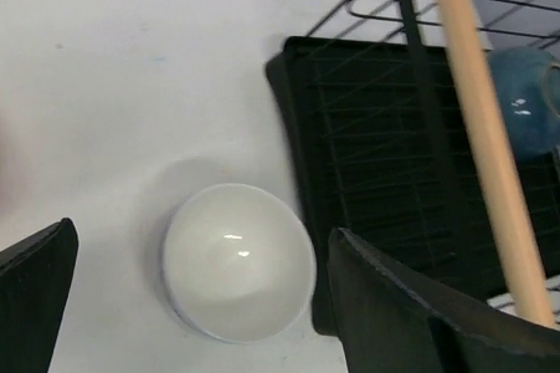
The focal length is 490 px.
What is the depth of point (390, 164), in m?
0.520
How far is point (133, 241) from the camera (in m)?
0.412
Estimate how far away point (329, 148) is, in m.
0.486
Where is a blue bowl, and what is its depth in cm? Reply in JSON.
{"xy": [535, 87], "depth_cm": 51.8}
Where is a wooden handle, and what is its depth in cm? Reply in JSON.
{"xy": [499, 180], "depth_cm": 28.0}
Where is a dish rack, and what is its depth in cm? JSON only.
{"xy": [364, 91], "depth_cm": 52.5}
